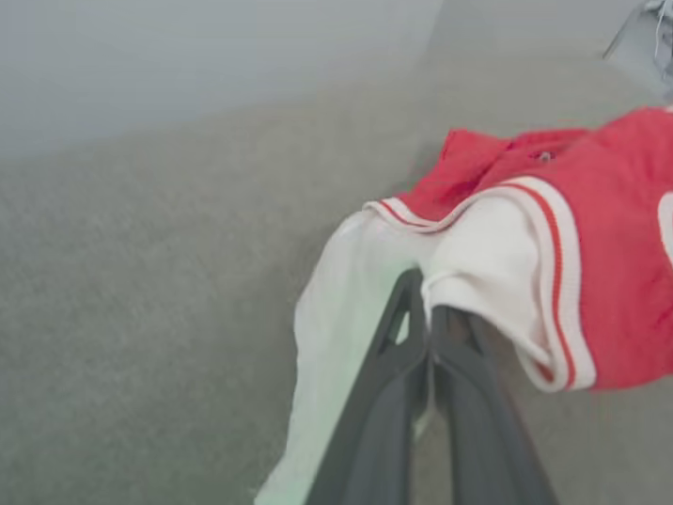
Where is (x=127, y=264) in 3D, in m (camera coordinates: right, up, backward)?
(-0.093, -0.005, -0.234)

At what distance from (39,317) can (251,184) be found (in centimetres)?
11.4

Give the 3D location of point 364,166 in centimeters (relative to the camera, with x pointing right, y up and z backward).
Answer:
(1.7, 5.5, -30.0)

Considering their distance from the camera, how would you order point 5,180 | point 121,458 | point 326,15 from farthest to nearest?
1. point 326,15
2. point 5,180
3. point 121,458

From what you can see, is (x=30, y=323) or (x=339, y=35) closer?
(x=30, y=323)

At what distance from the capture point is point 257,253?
0.247 m

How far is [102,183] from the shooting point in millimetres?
263

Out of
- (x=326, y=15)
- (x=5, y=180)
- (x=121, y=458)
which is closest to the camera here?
(x=121, y=458)

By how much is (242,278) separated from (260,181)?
0.069 meters

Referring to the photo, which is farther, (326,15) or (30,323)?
(326,15)

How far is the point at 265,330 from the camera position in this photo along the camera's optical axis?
22.0cm

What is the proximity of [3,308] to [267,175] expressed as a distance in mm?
133

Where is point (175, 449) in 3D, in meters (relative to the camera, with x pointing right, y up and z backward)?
(-0.057, -0.071, -0.189)

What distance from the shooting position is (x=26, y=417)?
7.49 inches

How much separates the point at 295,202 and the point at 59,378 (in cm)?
13.1

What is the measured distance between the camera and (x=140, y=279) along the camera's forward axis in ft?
0.754

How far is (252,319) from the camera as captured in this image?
0.223m

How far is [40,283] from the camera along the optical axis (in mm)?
223

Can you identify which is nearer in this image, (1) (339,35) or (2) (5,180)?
(2) (5,180)

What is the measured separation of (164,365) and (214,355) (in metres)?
0.018

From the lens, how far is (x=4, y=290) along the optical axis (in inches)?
8.67

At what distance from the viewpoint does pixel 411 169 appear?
304 millimetres

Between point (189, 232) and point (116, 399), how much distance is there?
3.30 inches
